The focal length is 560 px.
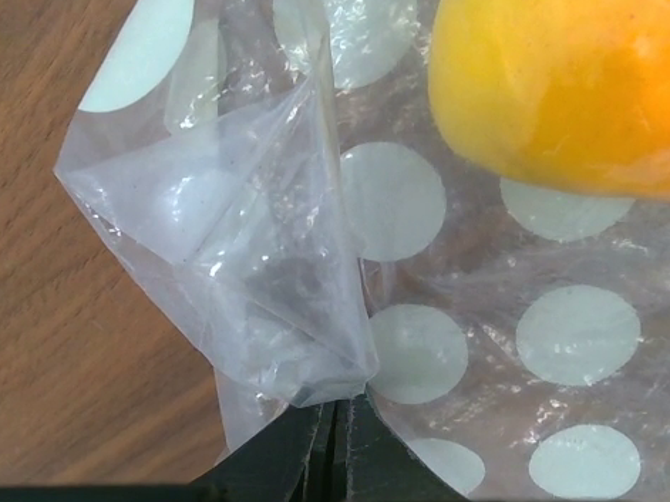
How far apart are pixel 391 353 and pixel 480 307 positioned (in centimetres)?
2.7

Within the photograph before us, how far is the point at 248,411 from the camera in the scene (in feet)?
0.525

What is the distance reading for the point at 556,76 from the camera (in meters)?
0.089

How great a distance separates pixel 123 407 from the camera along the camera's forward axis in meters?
0.180

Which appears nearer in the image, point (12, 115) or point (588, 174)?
point (588, 174)

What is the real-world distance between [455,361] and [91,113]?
0.355ft

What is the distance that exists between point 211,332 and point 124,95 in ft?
0.203

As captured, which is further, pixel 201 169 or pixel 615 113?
pixel 201 169

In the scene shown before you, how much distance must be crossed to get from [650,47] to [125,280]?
0.444ft

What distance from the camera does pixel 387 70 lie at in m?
0.115

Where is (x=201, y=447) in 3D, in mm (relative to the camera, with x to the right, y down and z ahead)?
(-44, 65, 181)

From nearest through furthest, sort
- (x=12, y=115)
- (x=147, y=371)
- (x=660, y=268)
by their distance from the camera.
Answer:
(x=660, y=268) → (x=12, y=115) → (x=147, y=371)

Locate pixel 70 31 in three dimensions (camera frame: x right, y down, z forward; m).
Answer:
(-0.059, -0.048, 0.130)

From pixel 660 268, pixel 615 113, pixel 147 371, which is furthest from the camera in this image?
pixel 147 371

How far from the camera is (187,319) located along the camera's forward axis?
155mm

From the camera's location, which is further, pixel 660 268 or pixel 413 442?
pixel 413 442

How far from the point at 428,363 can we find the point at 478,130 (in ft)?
0.217

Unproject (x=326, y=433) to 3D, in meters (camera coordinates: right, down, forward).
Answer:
(-0.002, 0.033, 0.099)

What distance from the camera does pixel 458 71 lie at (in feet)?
0.337

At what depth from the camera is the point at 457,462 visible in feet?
0.515

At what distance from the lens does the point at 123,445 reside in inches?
7.45

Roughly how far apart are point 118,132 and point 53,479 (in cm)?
14.4

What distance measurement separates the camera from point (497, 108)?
0.099m
